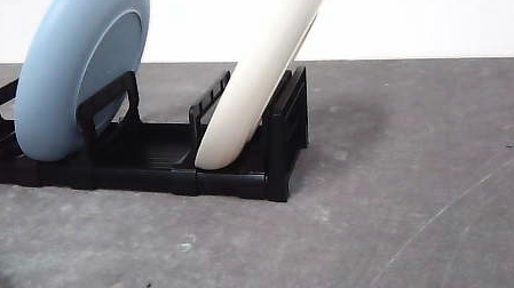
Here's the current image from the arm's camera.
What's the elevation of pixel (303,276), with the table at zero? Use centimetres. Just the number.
0.0
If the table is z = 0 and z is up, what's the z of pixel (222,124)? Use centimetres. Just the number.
7.7
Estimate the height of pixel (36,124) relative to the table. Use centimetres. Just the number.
7.4
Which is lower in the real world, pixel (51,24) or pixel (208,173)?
pixel (208,173)
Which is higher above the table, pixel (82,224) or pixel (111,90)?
pixel (111,90)
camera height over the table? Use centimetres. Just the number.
21.9
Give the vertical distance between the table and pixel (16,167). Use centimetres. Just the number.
1.7
